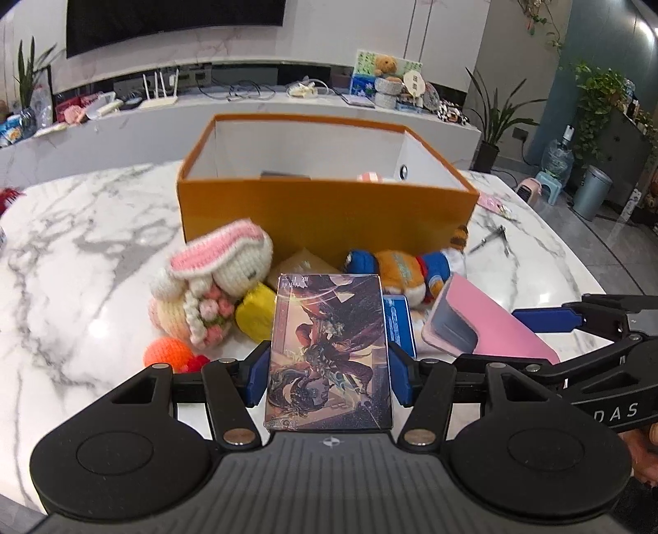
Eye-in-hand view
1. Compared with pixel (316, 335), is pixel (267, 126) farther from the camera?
yes
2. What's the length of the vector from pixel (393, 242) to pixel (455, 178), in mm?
110 millimeters
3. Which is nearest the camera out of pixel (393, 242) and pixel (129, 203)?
pixel (393, 242)
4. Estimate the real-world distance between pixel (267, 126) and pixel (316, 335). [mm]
308 millimeters
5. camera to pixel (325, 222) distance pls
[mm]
212 millimeters
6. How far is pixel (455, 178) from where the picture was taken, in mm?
243 millimeters
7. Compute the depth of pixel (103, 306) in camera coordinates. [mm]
195 millimeters
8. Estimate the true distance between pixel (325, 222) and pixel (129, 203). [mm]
303 millimeters
